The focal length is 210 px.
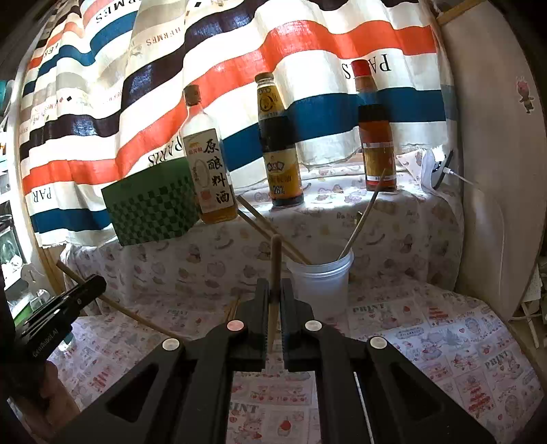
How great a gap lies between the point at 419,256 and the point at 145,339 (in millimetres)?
527

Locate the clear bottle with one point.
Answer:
(209,171)

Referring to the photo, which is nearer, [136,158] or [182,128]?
[182,128]

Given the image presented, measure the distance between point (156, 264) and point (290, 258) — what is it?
284 mm

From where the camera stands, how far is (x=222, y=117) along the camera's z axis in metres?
0.331

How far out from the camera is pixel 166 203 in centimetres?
31.4

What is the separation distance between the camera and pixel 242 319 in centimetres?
8.5

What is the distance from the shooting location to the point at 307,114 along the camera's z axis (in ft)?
0.898

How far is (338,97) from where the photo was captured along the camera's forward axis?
0.262 meters

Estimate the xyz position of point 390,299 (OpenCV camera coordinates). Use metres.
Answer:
(0.192, 0.114, 0.294)

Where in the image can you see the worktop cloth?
[444,328]

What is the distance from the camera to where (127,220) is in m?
0.334

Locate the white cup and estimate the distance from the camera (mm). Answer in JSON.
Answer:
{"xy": [323, 283], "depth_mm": 266}

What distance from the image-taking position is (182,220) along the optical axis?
13.59 inches

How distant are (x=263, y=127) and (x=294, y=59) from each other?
0.423 feet

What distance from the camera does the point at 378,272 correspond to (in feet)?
1.170

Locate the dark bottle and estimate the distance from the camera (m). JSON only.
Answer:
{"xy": [279, 161], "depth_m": 0.332}

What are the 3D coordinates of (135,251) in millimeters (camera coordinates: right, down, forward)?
(-297, 46, 380)

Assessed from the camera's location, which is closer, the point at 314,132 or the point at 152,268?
the point at 314,132

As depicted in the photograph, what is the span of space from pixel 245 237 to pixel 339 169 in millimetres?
247

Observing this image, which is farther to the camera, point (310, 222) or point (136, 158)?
point (136, 158)

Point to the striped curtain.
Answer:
[308,44]
